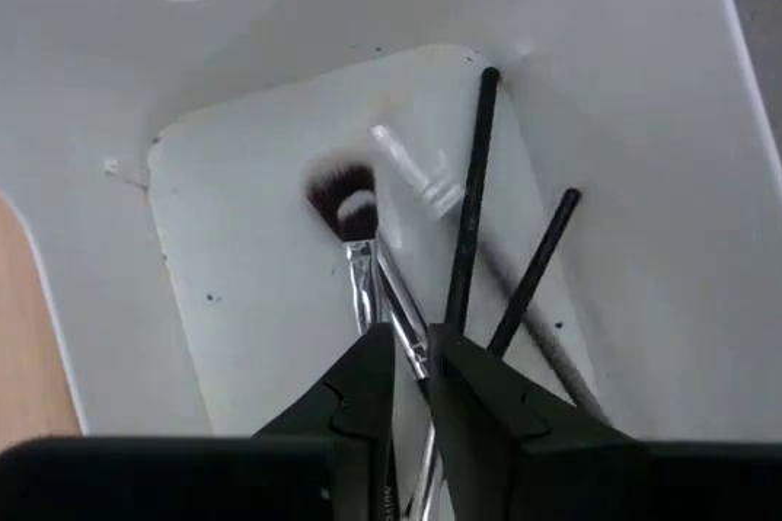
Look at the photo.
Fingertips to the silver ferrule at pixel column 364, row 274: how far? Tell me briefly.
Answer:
I estimate 4 centimetres.
